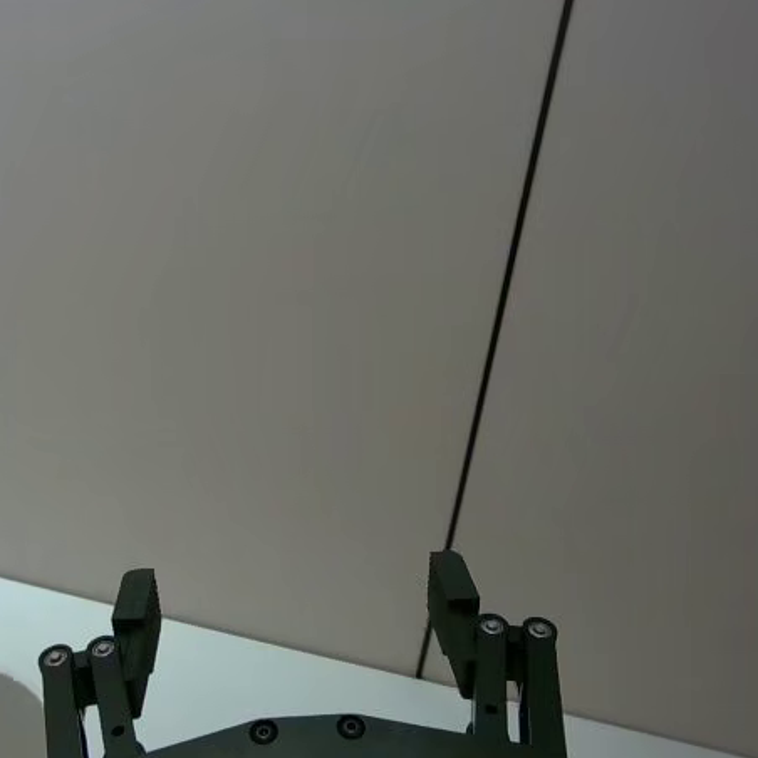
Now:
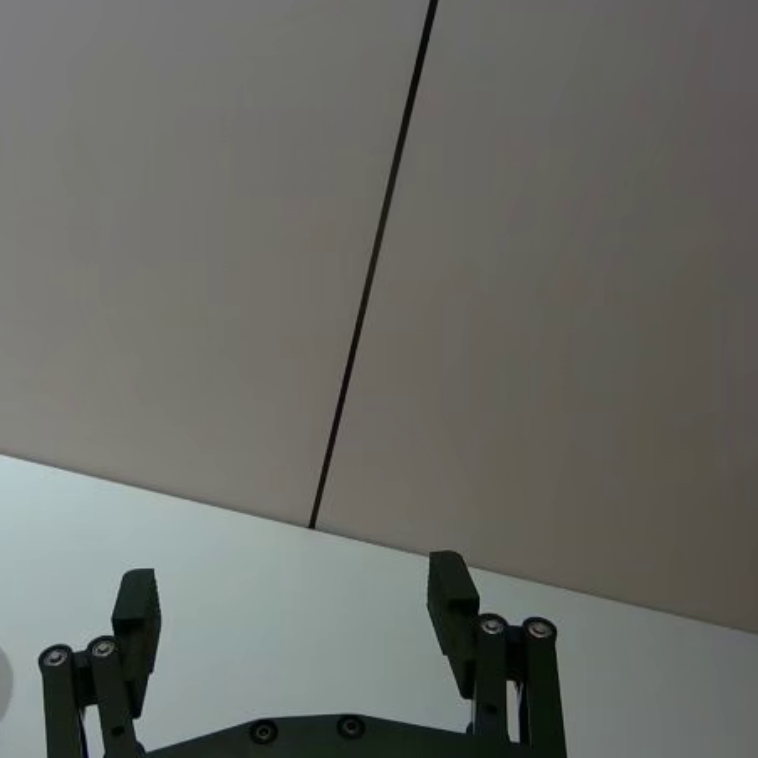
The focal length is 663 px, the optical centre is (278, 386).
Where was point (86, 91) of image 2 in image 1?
[184, 229]
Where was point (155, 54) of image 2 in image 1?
[256, 189]
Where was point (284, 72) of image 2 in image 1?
[394, 201]
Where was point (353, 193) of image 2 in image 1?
[473, 321]
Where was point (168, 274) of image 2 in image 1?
[270, 409]
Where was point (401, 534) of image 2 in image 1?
hidden
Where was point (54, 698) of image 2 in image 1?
on the gripper
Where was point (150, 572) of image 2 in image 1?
on the gripper
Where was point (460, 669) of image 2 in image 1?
on the gripper
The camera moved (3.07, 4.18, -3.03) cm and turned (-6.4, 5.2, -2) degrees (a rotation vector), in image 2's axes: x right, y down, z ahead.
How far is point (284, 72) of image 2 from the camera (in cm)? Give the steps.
Same point in image 1: (394, 201)
Lens distortion: small
Corrected for the turn = (394, 201) rotated by (6.4, -5.2, 2) degrees = (344, 124)
Parallax in x = 344 - 284 = 60 px
Pixels from centre = 344 - 278 = 66 px
Depth = (focal length · move right - pixels from centre · move ahead) / parallax = (663 · 3.07 - 66 · (-3.03)) / 60 = (2035.41 - (-199.98)) / 60 = 2235.39 / 60 = 37.3 cm
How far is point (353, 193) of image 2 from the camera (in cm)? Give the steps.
Same point in image 1: (473, 321)
Lens distortion: small
Corrected for the turn = (473, 321) rotated by (6.4, -5.2, 2) degrees = (415, 253)
Parallax in x = 415 - 353 = 62 px
Pixels from centre = 415 - 278 = 137 px
Depth = (focal length · move right - pixels from centre · move ahead) / parallax = (663 · 3.07 - 137 · (-3.03)) / 62 = (2035.41 - (-415.11)) / 62 = 2450.52 / 62 = 39.5 cm
